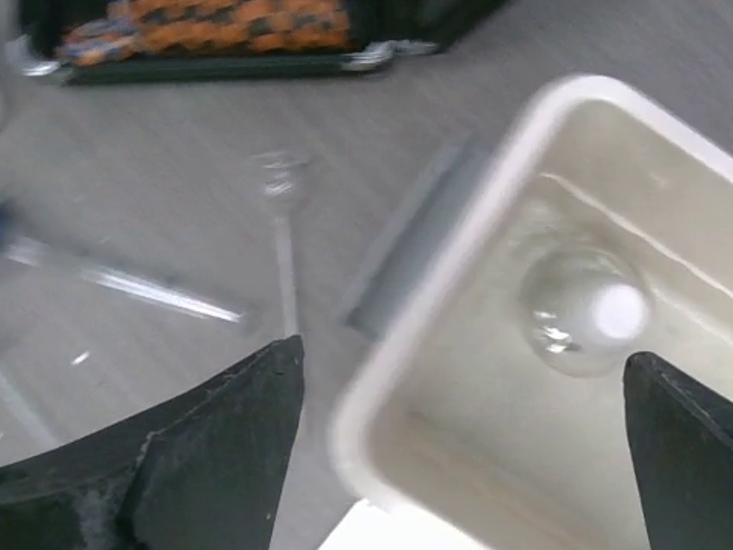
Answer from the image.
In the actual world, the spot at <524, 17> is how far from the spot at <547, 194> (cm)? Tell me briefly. About 12.6 centimeters.
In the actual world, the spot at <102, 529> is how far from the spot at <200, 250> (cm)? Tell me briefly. About 36.4 centimeters.
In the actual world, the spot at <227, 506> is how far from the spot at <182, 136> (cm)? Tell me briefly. About 36.1 centimeters.
